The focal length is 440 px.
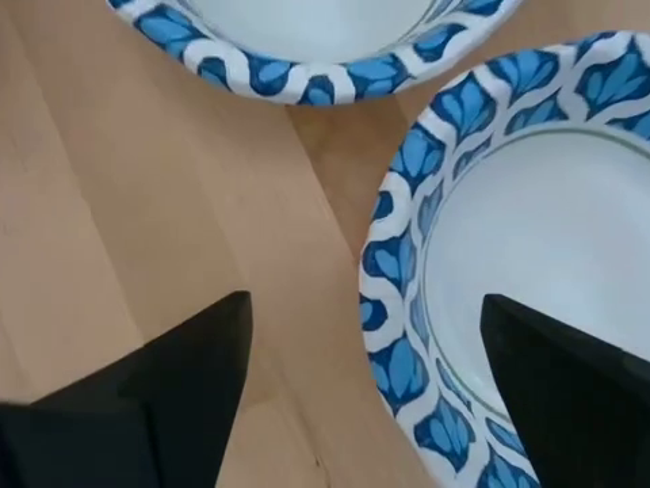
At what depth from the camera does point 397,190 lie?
149 millimetres

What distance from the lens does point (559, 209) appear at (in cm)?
19.0

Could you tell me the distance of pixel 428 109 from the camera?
0.502ft

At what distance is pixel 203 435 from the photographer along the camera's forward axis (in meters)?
0.08

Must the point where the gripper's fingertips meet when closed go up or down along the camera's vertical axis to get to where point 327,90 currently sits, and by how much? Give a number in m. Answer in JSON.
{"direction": "up", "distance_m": 0.074}

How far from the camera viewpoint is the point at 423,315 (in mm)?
180

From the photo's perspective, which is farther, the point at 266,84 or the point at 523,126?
the point at 523,126

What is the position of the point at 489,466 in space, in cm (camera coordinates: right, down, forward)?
(5.5, 7.4, 14.5)

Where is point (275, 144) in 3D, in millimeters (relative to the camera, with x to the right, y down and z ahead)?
(-21, -43, 193)

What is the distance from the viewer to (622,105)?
0.567 ft

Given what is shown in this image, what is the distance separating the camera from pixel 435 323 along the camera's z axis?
0.603 feet

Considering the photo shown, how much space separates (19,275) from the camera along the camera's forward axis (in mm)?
182

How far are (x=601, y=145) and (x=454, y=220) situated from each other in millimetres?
72

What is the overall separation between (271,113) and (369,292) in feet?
0.32

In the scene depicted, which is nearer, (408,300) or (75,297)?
(408,300)

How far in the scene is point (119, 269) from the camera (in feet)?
0.60

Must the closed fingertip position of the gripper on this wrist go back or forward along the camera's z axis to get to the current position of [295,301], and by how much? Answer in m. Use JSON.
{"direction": "forward", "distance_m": 0.075}

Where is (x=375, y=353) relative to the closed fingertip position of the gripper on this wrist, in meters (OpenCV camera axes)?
(0.004, 0.017, 0.033)

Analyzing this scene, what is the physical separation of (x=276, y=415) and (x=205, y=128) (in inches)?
4.90

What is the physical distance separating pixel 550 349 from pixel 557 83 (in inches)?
4.81

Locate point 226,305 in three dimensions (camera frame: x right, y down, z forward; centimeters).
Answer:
(-2.1, 1.3, 9.5)

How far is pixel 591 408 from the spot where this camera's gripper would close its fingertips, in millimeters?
49

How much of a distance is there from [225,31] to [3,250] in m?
0.13

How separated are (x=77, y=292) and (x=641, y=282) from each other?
9.41 inches
